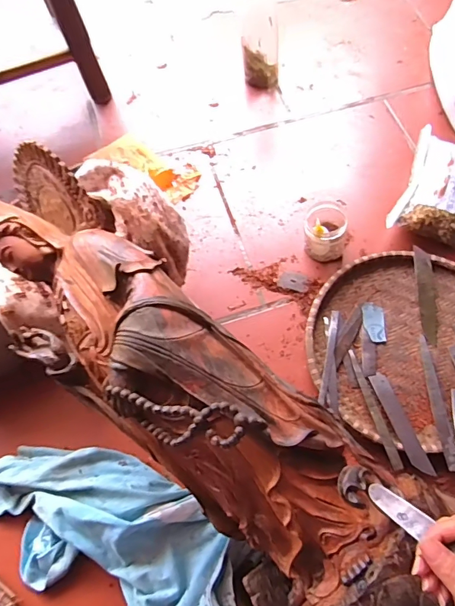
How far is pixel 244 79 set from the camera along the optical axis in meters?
1.043

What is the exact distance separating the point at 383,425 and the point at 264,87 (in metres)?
0.792

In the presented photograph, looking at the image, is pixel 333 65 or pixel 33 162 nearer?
pixel 33 162

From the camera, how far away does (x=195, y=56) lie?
1.089m

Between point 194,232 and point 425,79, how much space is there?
62.9cm

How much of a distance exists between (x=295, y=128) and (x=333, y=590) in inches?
33.75

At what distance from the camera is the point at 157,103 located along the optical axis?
1.039 m

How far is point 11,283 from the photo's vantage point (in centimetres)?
64.5

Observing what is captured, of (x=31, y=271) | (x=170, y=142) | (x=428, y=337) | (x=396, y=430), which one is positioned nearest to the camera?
(x=31, y=271)

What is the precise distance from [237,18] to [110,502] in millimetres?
1117

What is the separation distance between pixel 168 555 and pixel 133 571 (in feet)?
0.168

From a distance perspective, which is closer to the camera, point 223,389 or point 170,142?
point 223,389

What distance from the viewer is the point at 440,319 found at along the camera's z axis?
2.293 feet

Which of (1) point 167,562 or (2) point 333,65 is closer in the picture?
(1) point 167,562

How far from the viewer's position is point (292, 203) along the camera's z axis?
0.853 m

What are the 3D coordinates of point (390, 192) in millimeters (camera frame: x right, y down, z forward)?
(321, -213, 837)

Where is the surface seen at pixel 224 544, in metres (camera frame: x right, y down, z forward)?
(-0.002, 0.318, 0.554)

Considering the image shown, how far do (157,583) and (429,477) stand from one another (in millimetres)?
394

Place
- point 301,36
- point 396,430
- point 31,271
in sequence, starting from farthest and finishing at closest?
point 301,36 > point 396,430 > point 31,271

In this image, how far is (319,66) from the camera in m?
1.036

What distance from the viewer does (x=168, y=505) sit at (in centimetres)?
58.4

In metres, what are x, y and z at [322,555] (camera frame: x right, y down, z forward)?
(0.095, 0.254, 0.411)

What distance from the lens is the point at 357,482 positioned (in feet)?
1.248
